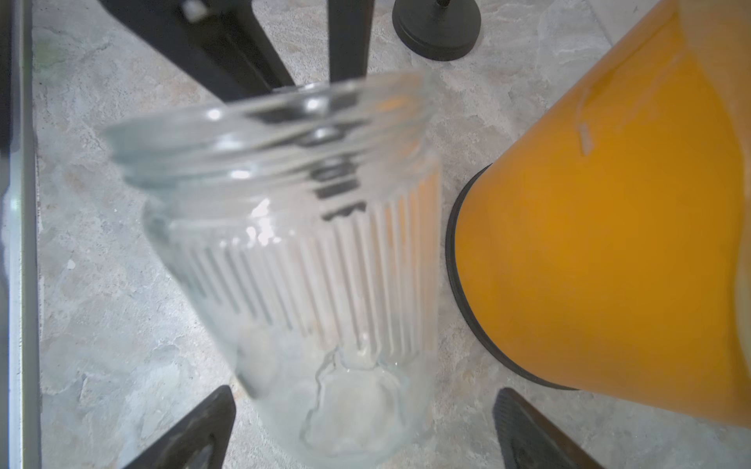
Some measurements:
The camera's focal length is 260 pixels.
Q1. What's the approach distance from the fingertips to the orange bin at (609, 244)?
A1. ~5.3 centimeters

Q2. Determine the lateral and vertical displacement of the end effector required to align it with the orange bin at (609, 244) in the end effector's frame.
A2. 11.7 centimeters to the right, 3.2 centimeters up

